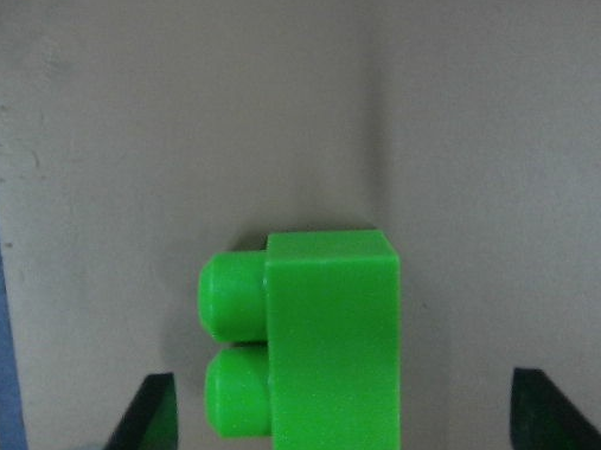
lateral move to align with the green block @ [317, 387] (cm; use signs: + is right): -0.7
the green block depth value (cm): 15.6
